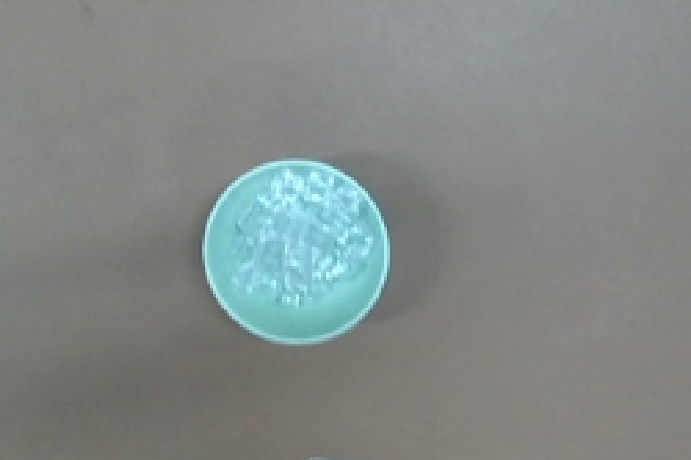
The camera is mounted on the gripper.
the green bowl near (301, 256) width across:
13.6 cm.
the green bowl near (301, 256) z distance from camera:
58.9 cm.
